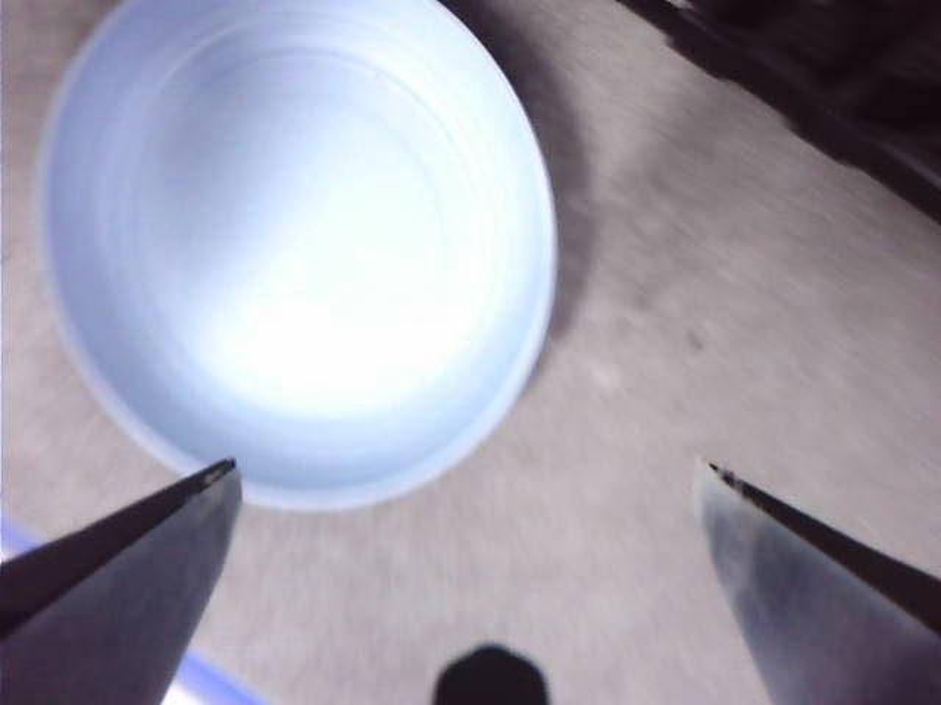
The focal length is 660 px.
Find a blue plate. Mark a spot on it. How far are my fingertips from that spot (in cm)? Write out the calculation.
Where the fingertips would meet: pixel (481, 478), depth ≈ 13.4 cm
Blue plate: pixel (294, 235), depth ≈ 26.6 cm
Ahead = object depth - fingertip depth = 26.6 - 13.4 = 13.2 cm
Right of the fingertips ≈ -7.5 cm
Down from the fingertips ≈ -7.2 cm
Straight-line distance = √(ahead² + right² + down²) = √(13.2² + (-7.5)² + (-7.2)²) = 16.8 cm
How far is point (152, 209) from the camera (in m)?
0.274
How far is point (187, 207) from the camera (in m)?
0.272
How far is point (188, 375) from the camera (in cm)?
28.9
